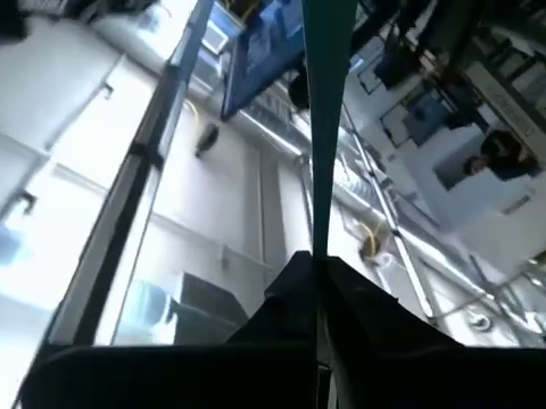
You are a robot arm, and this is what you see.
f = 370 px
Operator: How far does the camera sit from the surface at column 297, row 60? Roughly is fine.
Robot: ~38 inches
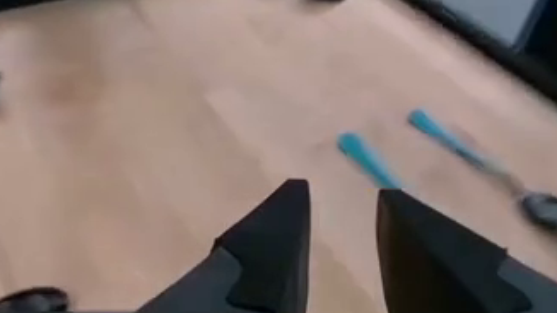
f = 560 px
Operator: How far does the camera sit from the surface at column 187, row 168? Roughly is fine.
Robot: ~17 inches
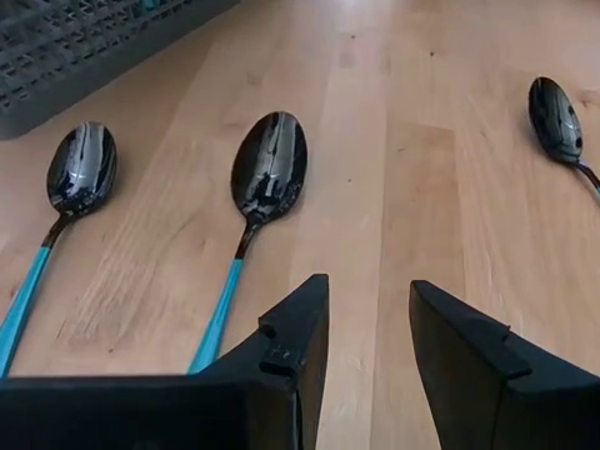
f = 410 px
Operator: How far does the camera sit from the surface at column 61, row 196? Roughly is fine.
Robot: ~9 inches
